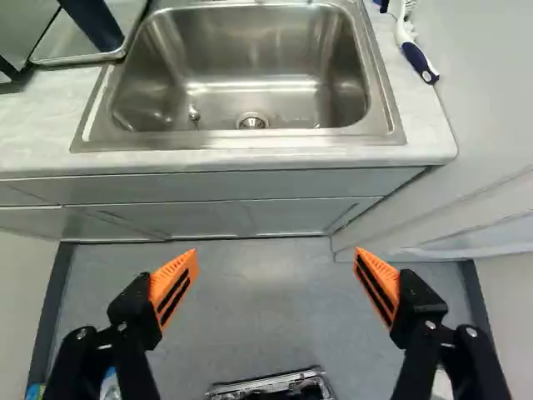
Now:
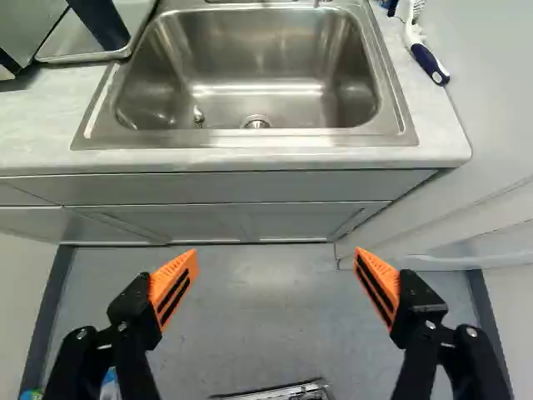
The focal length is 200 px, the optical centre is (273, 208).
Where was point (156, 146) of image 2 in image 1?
[154, 148]
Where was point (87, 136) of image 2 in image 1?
[86, 138]
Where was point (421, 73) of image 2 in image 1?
[412, 72]
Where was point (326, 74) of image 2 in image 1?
[319, 70]
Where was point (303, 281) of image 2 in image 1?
[300, 273]
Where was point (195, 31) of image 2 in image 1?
[188, 28]
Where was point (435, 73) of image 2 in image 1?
[424, 72]
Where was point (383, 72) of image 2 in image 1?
[374, 71]
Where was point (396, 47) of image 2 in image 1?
[387, 44]
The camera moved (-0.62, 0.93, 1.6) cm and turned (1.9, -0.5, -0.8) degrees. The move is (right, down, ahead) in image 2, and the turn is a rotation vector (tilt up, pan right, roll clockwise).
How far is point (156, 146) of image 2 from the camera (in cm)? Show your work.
Match in image 1: (154, 148)
Lens distortion: small
Without the rotation = (154, 148) rotated by (-1.9, 0.5, 0.8) degrees = (158, 154)
Shift in y = 154 - 146 = 8 px, too small to triangulate
Estimated depth: about 35.8 cm
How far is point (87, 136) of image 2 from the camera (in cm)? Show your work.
Match in image 1: (86, 138)
Lens distortion: small
Without the rotation = (86, 138) rotated by (-1.9, 0.5, 0.8) degrees = (92, 143)
Shift in y = 143 - 136 = 7 px, too small to triangulate
Estimated depth: about 36.7 cm
